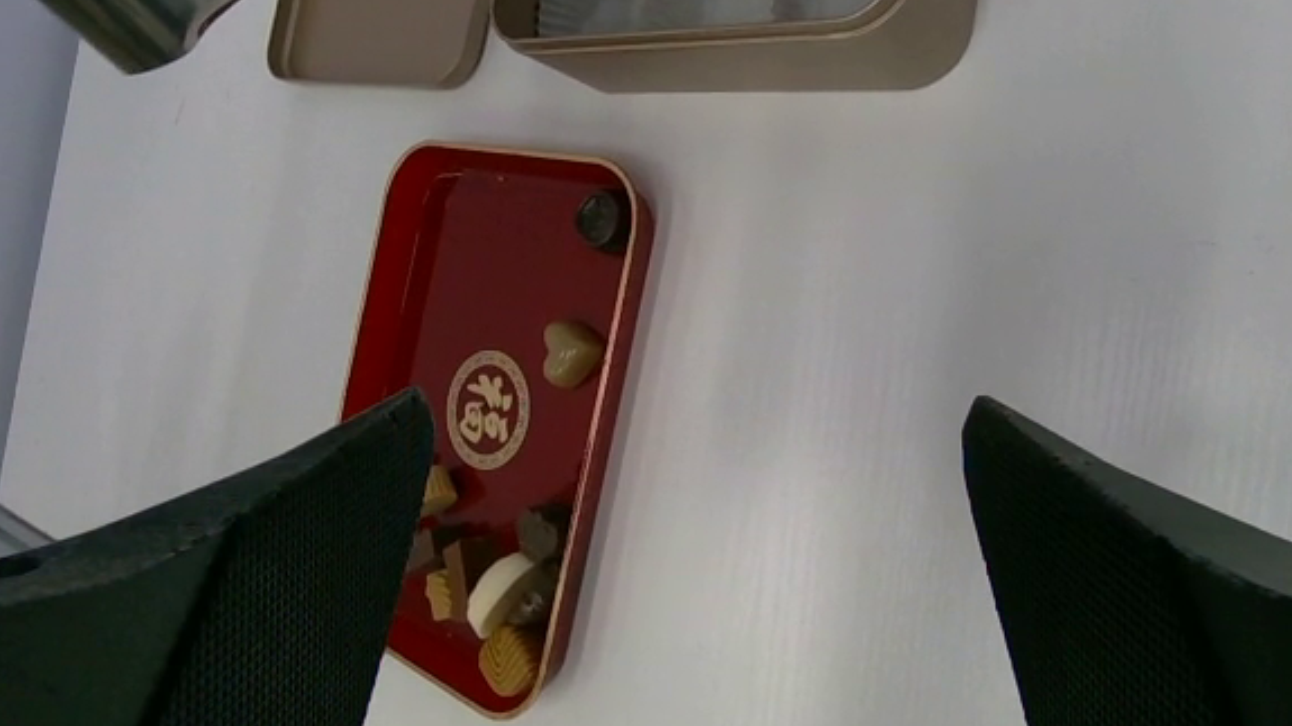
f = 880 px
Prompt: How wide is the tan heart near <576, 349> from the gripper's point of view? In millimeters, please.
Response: The tan heart near <576, 349> is approximately 24 millimetres in width.

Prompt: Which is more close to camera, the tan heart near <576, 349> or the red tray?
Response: Of the tan heart near <576, 349> and the red tray, the camera is closer to the tan heart.

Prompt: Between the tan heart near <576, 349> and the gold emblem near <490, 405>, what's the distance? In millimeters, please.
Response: In the real scene, the tan heart near <576, 349> and the gold emblem near <490, 405> are separated by 66 millimetres, point to point.

